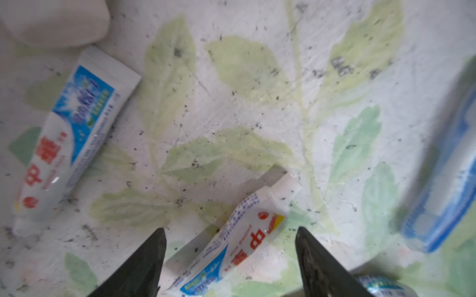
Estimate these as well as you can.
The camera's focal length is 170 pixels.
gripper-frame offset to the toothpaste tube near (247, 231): Right: 0.8 cm / up: 0.3 cm / forward: 0.2 cm
